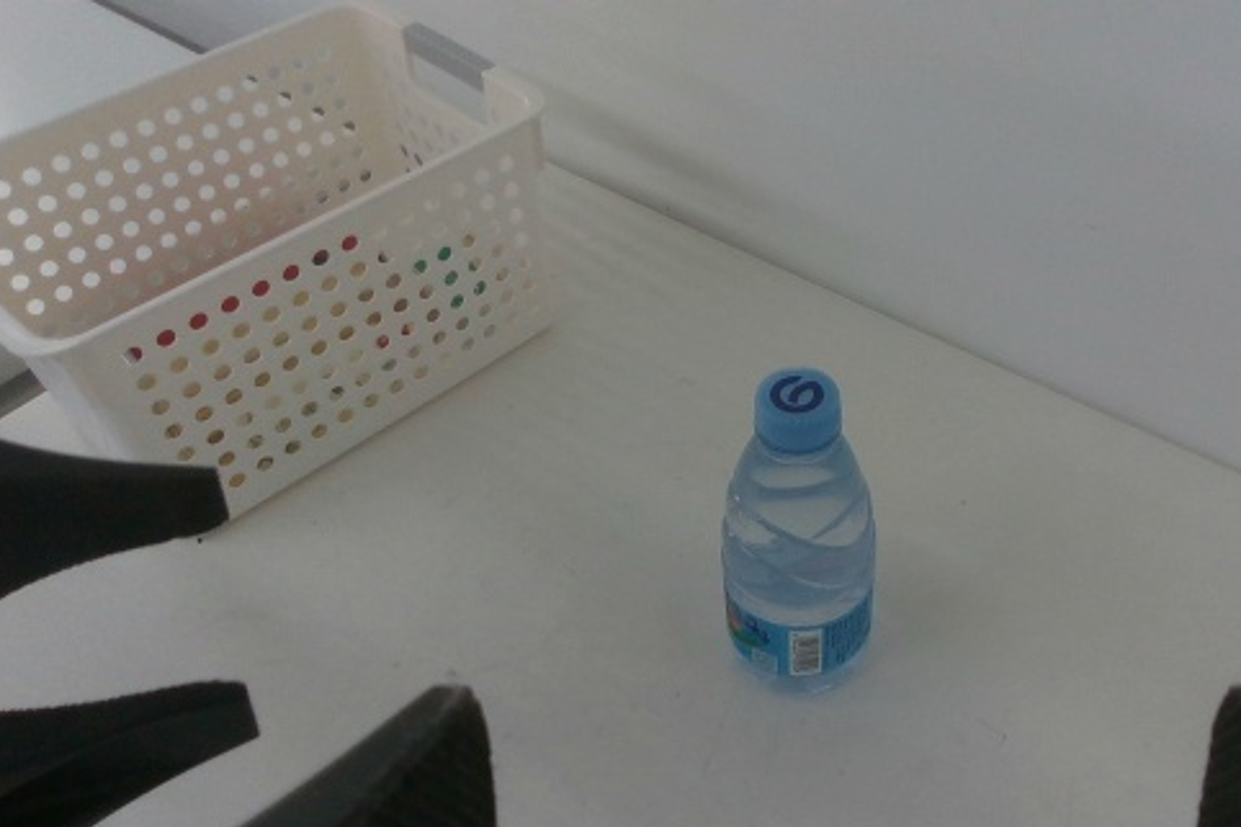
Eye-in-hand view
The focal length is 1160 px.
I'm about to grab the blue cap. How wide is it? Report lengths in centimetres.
3.1
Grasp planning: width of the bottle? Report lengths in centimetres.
5.9
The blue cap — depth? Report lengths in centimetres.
42.2
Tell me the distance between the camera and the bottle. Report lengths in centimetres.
44.0
